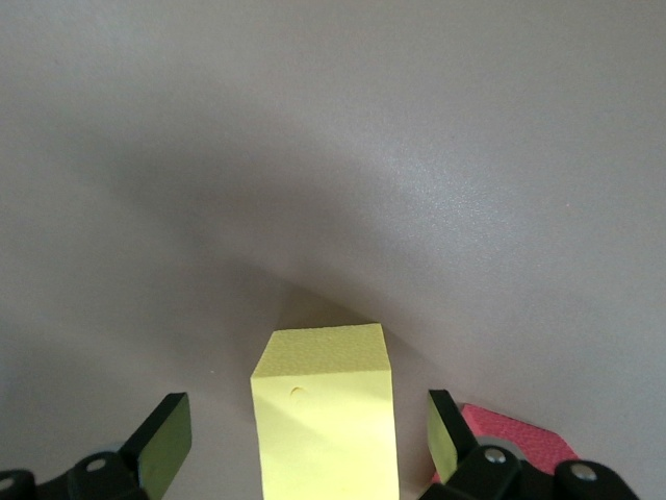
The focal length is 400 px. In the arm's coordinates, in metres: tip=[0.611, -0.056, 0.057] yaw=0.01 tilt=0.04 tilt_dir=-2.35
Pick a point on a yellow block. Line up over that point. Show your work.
Yellow block: at (324, 413)
Going straight down, the gripper lands at: (309, 397)
Gap right in the picture ≈ 0.006 m
Gap up in the picture ≈ -0.006 m
Picture right, in the arm's axes = (cos(yaw), sin(yaw)) = (cos(0.01), sin(0.01)) = (1.000, 0.010)
Picture up, in the arm's axes = (-sin(yaw), cos(yaw)) = (-0.010, 1.000)
Move = gap right × picture right + gap up × picture up = 0.006 × (1.000, 0.010) + (-0.006) × (-0.010, 1.000) = (0.006, -0.006) m
Goal = tip + move = (0.611, -0.056) + (0.006, -0.006) = (0.617, -0.062) m
Length of the move = √(0.006² + (-0.006)²) = 0.008 m
Lined up before moving (within 0.02 m)? 0.008 < 0.02, so yes
